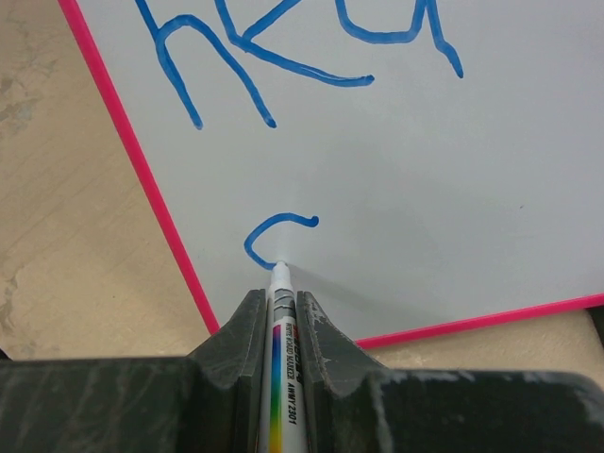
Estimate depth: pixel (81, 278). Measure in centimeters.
The distance from the camera to pixel (81, 278) is 28 cm.
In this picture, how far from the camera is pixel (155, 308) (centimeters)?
The z-distance from the camera to pixel (155, 308) is 26 cm.
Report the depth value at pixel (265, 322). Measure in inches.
Along the camera's viewing axis, pixel (265, 322) is 5 in out.
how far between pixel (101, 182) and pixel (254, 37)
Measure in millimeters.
A straight line from pixel (101, 182) to pixel (254, 37) would be 217 mm long.
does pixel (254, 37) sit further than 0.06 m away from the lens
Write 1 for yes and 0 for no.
1
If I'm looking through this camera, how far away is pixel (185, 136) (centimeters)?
Relative to the camera, pixel (185, 136) sits at a depth of 15 cm.
